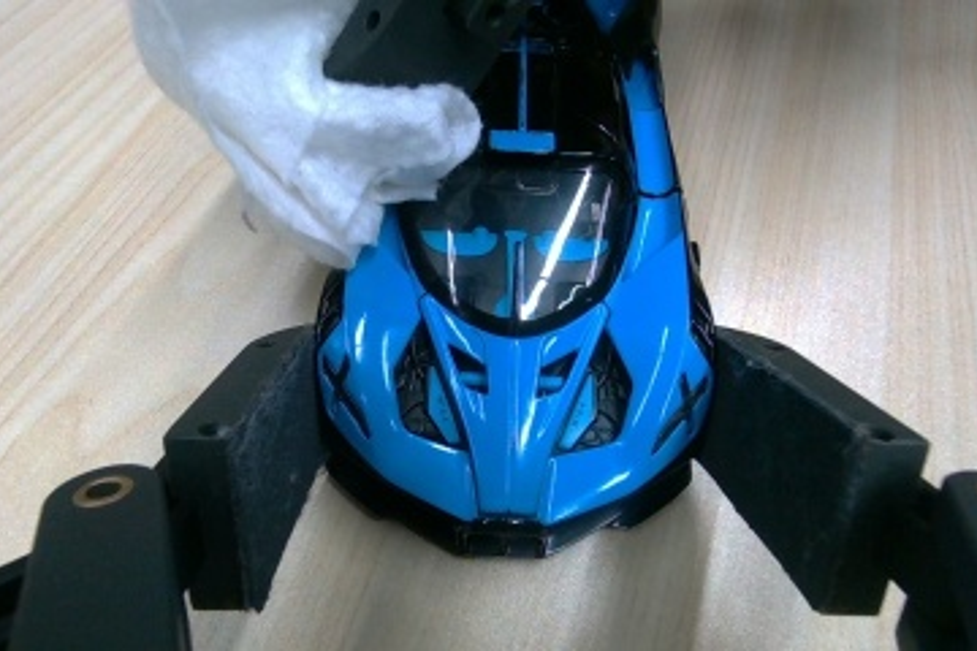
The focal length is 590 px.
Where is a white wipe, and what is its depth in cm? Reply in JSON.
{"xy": [337, 147], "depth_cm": 9.0}
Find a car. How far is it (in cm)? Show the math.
Location: (516, 324)
Edges: (319, 313), (694, 255)
Span in the image = √((694 - 319)² + (313 - 255)²) = 379 px
Real span ≈ 5.9 cm
Depth = focal length × real span / span in the image = 590 × 5.9 / 379 = 9.2 cm
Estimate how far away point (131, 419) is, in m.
0.12
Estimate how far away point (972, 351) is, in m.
0.12
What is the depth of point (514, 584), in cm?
10.2
